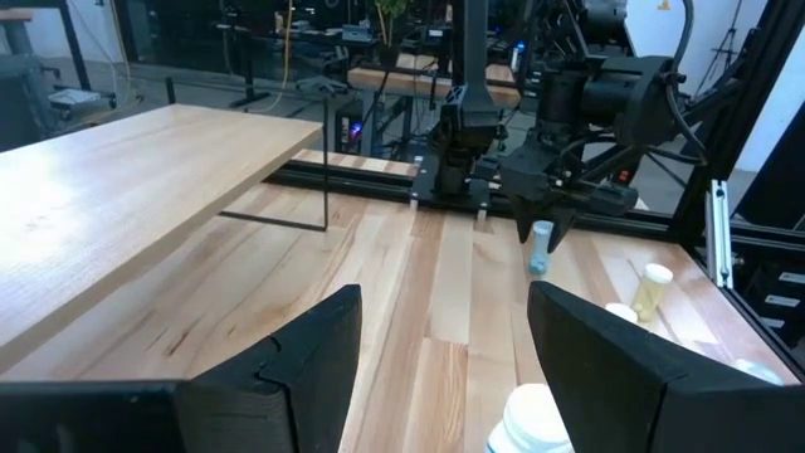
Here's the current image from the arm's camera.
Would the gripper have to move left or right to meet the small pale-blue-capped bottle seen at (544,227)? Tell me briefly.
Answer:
The small pale-blue-capped bottle seen at (544,227)? right.
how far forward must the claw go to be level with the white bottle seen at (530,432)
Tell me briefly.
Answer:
Roughly 7.3 centimetres ahead of the tips.
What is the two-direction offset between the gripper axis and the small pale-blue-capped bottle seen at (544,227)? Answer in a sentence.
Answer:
The gripper should go 15.3 centimetres right and 10.7 centimetres down.
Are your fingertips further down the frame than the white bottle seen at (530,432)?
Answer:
No.
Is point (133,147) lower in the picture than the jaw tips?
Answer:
No.
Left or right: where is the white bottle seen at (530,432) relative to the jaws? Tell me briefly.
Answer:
My answer: right.
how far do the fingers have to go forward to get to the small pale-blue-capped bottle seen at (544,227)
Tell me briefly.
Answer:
36.5 centimetres forward.
